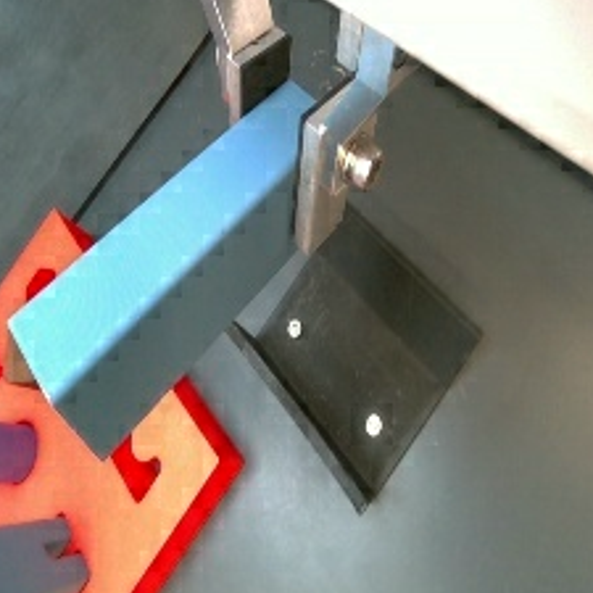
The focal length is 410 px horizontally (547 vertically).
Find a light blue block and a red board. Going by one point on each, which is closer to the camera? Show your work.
Light blue block: at (104, 343), depth ≈ 10.8 cm
Red board: at (133, 517), depth ≈ 27.2 cm
Comparison: 10.8 < 27.2
Closer: light blue block
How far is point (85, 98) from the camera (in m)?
0.391
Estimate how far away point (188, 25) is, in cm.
40.4
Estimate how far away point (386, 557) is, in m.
0.265
